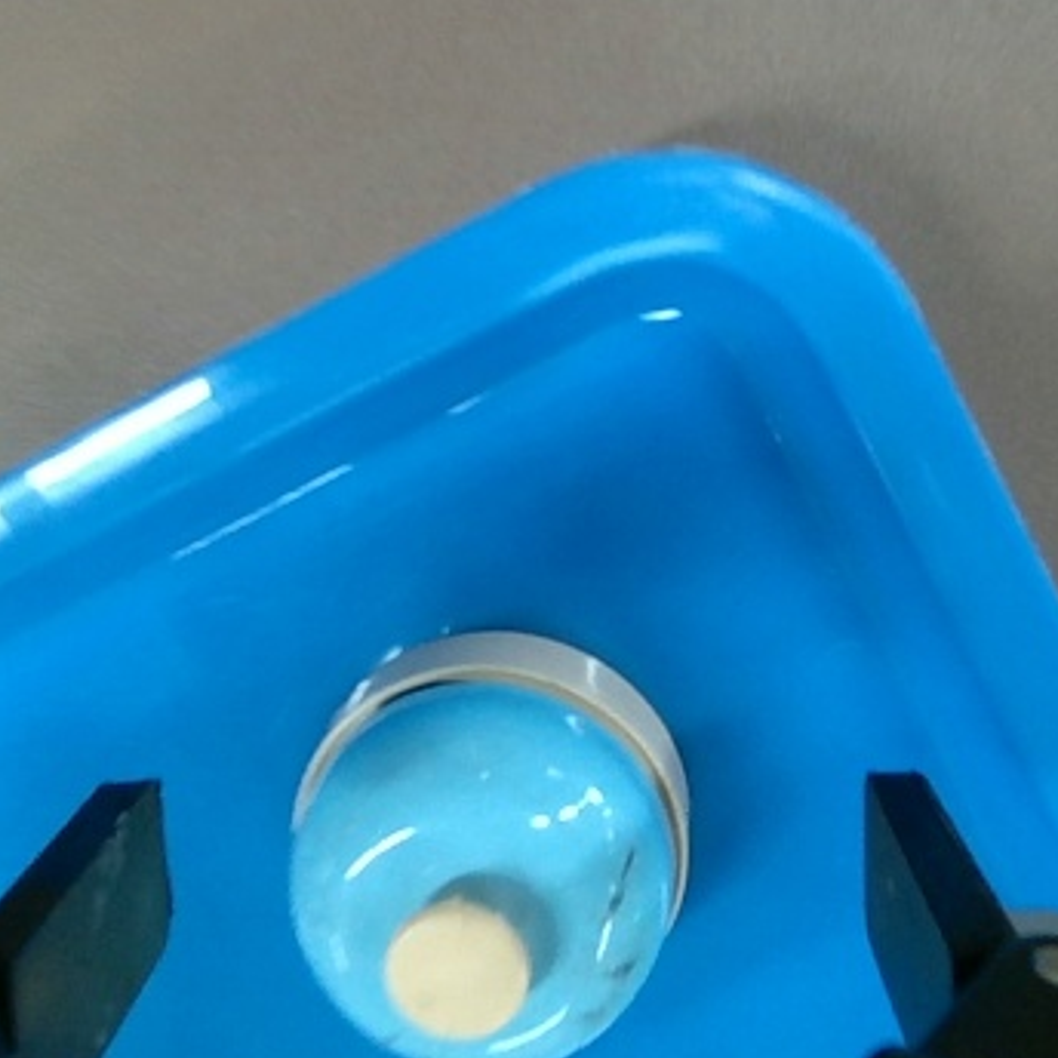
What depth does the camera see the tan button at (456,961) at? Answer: Around 0.161 metres.
